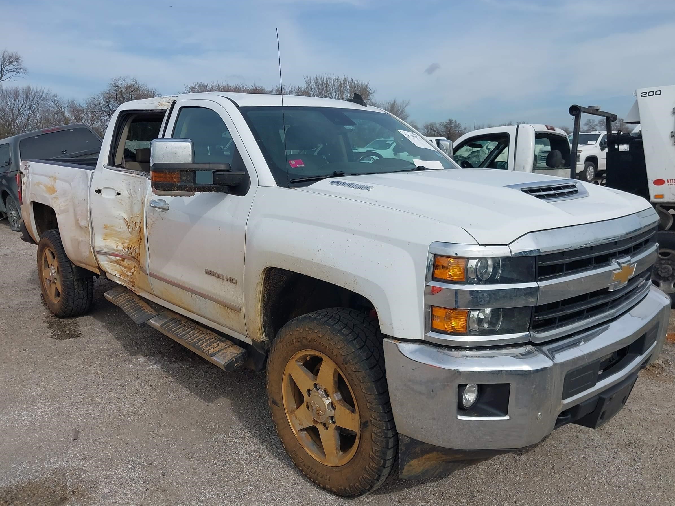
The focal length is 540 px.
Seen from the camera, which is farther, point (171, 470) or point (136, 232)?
point (136, 232)

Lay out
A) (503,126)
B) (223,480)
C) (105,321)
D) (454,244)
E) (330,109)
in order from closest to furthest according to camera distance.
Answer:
(454,244) → (223,480) → (330,109) → (105,321) → (503,126)

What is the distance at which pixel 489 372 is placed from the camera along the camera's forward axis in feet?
6.69

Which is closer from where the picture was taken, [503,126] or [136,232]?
[136,232]

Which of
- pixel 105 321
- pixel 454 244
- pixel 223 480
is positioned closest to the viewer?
pixel 454 244

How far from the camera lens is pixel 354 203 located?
2494 mm

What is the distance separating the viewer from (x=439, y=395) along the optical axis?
6.86 ft

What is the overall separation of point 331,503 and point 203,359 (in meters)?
2.13

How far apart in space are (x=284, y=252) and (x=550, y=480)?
1817mm

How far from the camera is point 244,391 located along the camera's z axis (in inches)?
151

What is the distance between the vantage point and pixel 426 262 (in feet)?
6.98

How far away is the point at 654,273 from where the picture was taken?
5.56 metres

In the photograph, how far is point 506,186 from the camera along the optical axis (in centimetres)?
268

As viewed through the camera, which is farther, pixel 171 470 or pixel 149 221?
pixel 149 221

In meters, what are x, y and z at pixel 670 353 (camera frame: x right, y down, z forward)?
(2.75, 0.83, 4.45)

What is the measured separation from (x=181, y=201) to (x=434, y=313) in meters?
1.97

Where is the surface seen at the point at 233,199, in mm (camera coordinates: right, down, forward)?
(-595, -307, 3049)

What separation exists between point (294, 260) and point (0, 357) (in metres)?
3.36

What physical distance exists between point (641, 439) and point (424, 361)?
76.2 inches

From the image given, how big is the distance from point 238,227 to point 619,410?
7.04 feet

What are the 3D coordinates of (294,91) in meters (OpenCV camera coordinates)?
(-0.47, -1.77, 5.83)

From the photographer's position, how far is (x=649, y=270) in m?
3.07

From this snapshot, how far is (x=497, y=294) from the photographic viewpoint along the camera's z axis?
207cm
